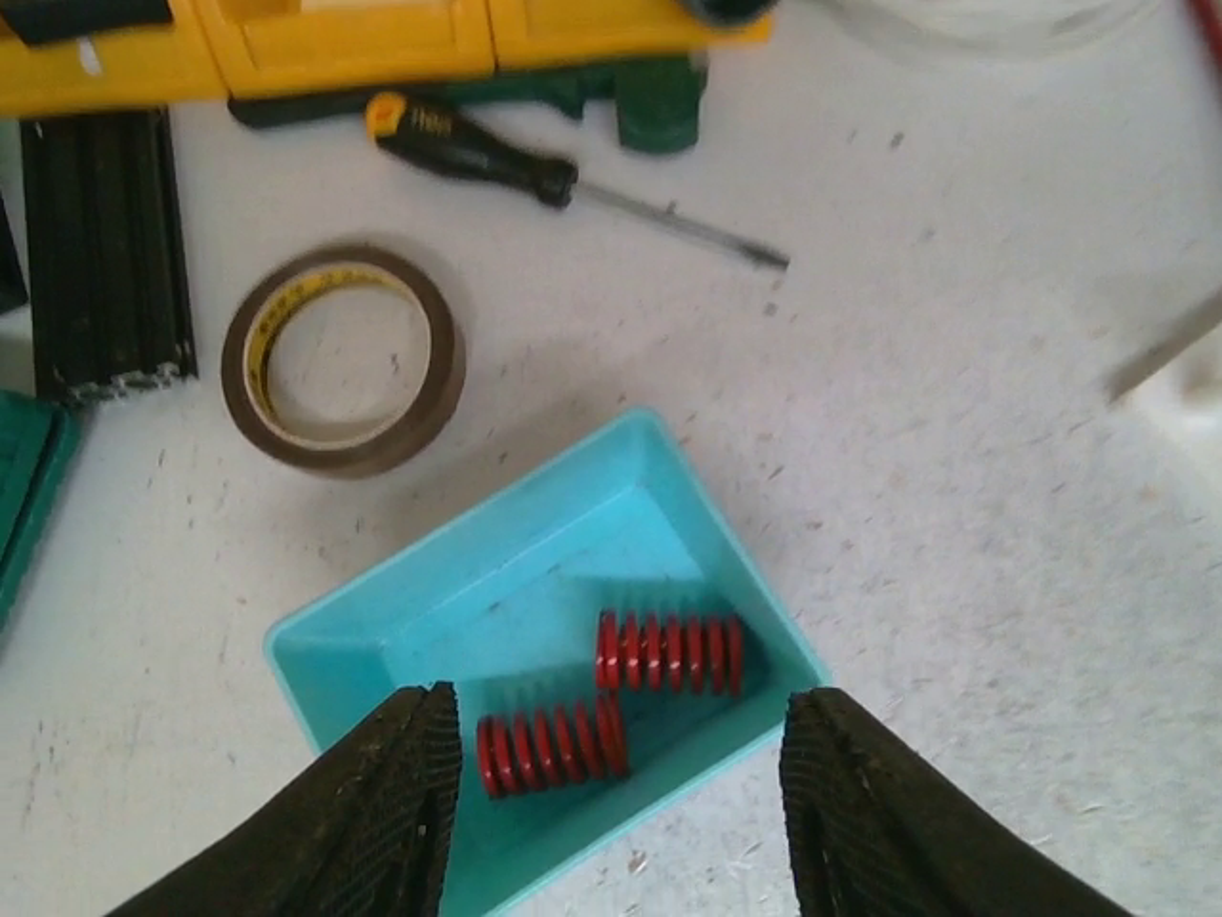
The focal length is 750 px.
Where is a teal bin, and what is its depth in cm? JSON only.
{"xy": [489, 606], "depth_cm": 29.5}
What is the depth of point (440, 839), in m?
0.087
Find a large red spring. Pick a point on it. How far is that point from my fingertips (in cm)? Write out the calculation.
Where the fingertips would meet: at (628, 729), depth ≈ 9.5 cm
Large red spring: at (655, 654), depth ≈ 26.1 cm
Forward = object depth − fingertip depth = 26.1 − 9.5 = 16.6 cm
Right of the fingertips ≈ 1.1 cm
Down from the fingertips ≈ 3.2 cm
Total distance = √(forward² + right² + down²) = √(16.6² + 1.1² + 3.2²) = 16.9 cm
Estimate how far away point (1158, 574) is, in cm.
28.9
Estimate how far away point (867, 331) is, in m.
0.315
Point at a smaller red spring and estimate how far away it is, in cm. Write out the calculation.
Location: (545, 755)
Edges: (477, 758), (624, 735)
Span in the image = √((624 − 477)² + (758 − 735)²) = 149 px
True span ≈ 5.1 cm
Distance from the camera = focal length × true span ÷ span in the image = 750 × 5.1 ÷ 149 = 25.7 cm
